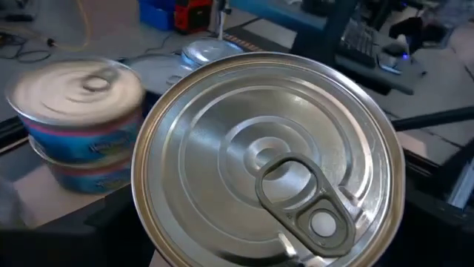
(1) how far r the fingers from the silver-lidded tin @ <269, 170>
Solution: Something like 34 millimetres.
